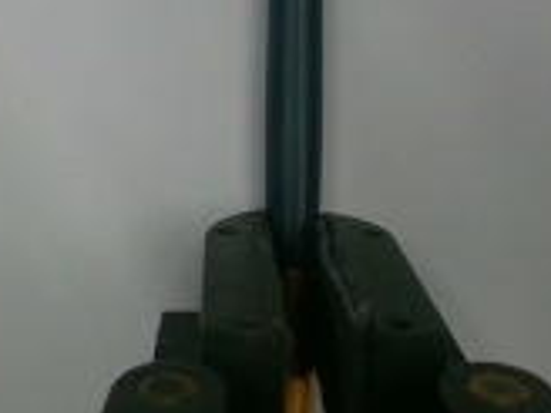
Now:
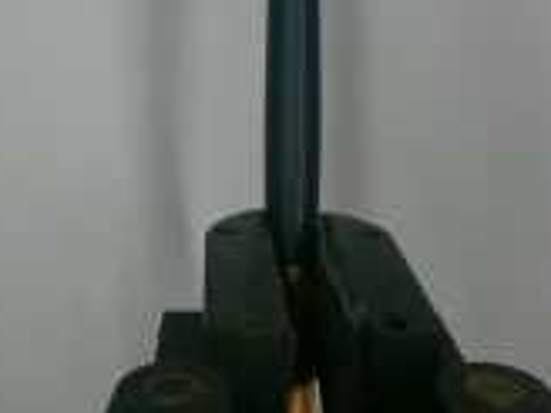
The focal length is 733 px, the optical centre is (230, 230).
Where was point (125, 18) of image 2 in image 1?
out of view
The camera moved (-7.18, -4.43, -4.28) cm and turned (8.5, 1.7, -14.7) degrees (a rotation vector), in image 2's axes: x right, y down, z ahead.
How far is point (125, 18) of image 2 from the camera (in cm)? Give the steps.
Same point in image 1: out of view, so can't triangulate
Depth by eye ≈ 14.9 cm
